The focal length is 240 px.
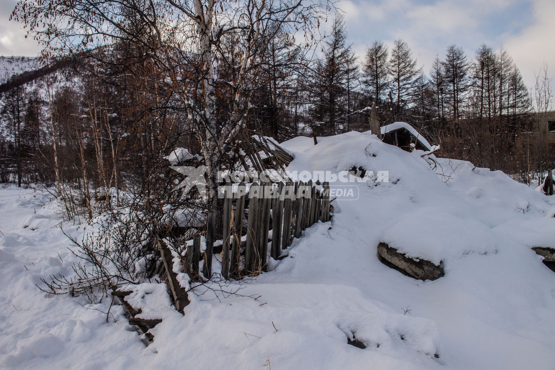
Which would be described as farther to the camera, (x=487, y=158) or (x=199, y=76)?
(x=487, y=158)

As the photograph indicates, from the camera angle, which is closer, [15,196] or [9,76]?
[15,196]

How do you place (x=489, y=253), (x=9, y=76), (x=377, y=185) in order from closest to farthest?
1. (x=489, y=253)
2. (x=377, y=185)
3. (x=9, y=76)

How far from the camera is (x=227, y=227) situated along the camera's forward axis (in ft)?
10.5

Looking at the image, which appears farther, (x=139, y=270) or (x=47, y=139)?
(x=47, y=139)

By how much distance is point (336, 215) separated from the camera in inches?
204

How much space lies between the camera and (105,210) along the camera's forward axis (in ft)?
19.0

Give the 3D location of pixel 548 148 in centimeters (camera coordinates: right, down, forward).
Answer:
(1794, -242, 1622)

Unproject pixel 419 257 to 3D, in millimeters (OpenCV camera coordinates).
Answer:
(2236, 1151, 3859)

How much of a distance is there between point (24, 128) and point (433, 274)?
1260 inches

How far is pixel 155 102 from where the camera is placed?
424cm

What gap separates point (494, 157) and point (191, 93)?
1575cm

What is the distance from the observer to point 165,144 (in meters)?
4.89

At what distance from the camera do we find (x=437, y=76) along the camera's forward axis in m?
25.0

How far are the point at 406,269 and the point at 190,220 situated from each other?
144 inches

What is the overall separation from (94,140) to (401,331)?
12374 millimetres

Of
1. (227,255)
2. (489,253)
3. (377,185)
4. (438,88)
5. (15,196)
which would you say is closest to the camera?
(227,255)

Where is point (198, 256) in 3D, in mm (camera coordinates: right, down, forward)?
(-973, 880, 3021)

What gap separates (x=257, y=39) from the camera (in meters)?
4.21

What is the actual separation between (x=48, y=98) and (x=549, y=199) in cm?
1899

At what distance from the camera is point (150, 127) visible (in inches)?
173

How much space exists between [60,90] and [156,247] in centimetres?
989

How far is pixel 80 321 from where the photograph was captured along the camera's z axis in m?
2.35
